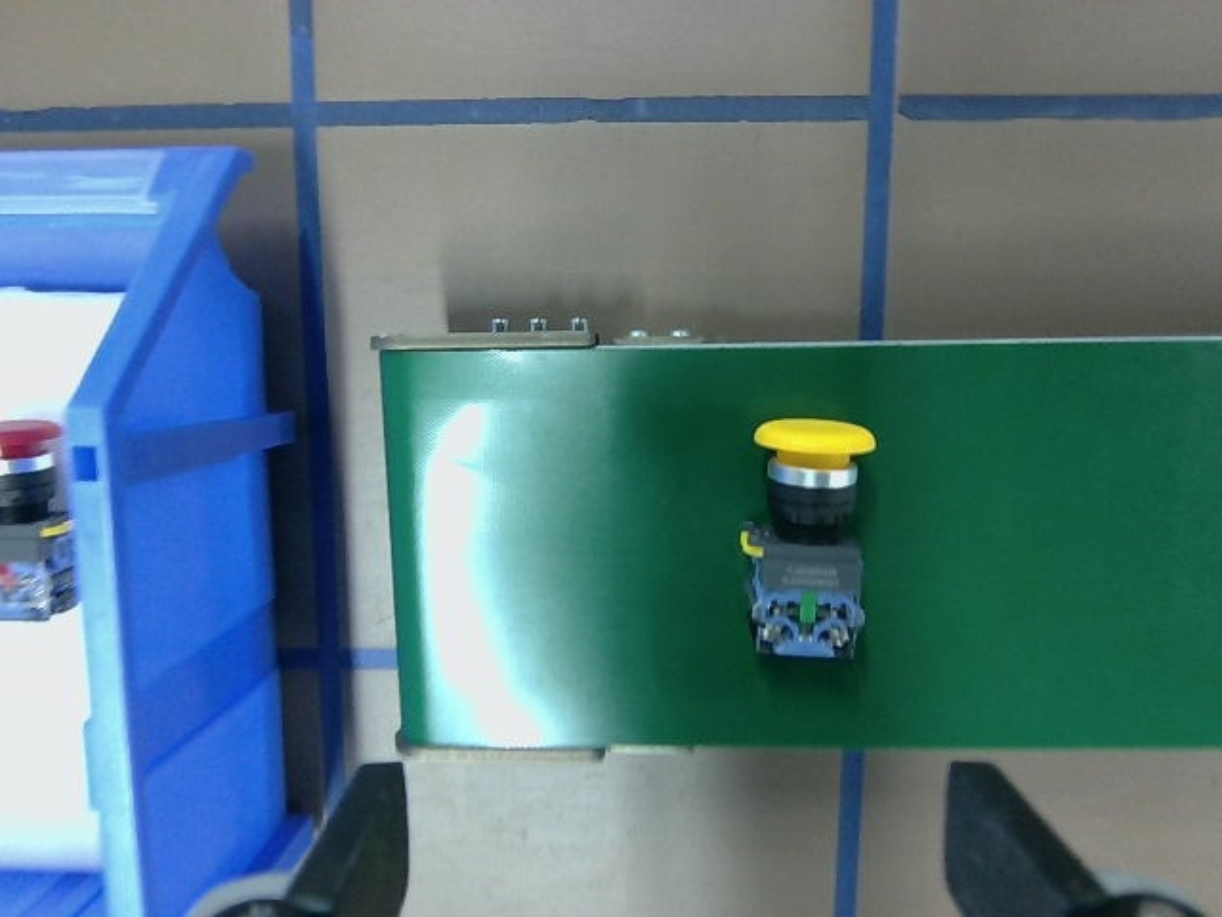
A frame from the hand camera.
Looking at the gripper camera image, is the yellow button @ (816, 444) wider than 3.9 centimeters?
no

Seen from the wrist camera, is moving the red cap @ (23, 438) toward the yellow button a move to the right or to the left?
right

